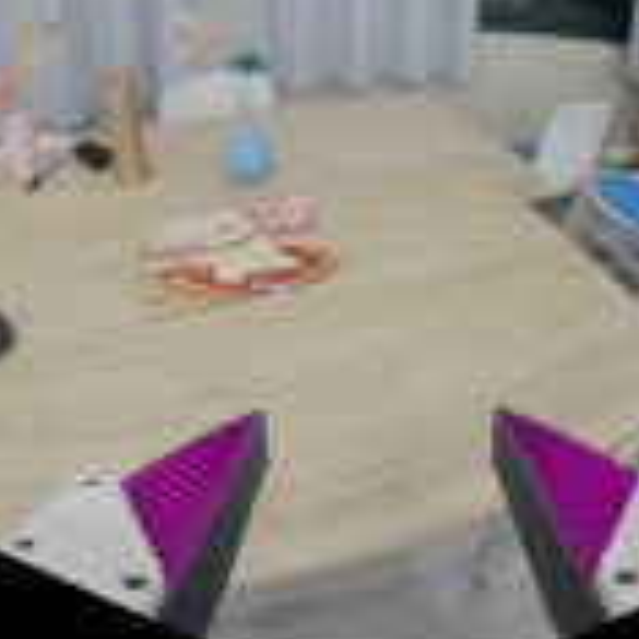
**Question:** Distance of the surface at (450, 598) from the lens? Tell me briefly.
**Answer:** Around 95.4 centimeters.

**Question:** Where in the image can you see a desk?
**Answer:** (374, 314)

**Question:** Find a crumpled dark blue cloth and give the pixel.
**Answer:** I don't see a crumpled dark blue cloth.

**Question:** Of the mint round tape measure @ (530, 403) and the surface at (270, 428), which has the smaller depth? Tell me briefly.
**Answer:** This photo doesn't show any mint round tape measure.

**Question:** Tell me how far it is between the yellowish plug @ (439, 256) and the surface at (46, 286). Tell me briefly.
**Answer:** I don't see a yellowish plug.

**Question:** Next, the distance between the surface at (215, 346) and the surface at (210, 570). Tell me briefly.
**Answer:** Approximately 42.0 centimeters.

